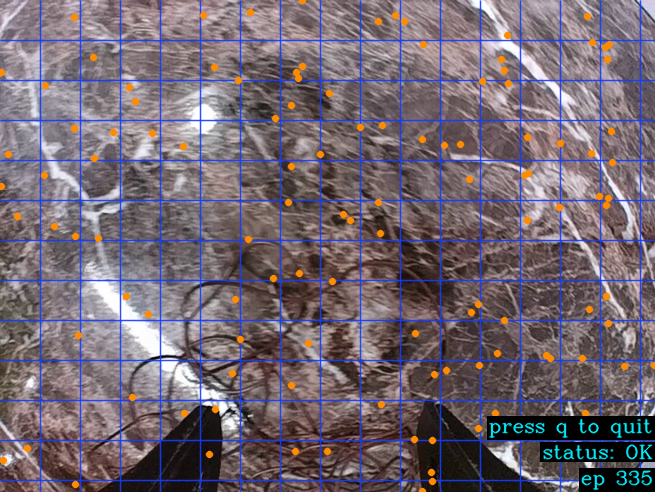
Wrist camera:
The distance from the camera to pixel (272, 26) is 0.16 meters.
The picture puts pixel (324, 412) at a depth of 0.16 meters.
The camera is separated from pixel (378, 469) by 0.16 meters.
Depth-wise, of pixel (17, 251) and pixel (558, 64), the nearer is pixel (558, 64).
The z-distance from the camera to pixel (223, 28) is 0.17 meters.
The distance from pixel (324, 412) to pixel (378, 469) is 0.05 meters.
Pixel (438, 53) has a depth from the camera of 0.16 meters.
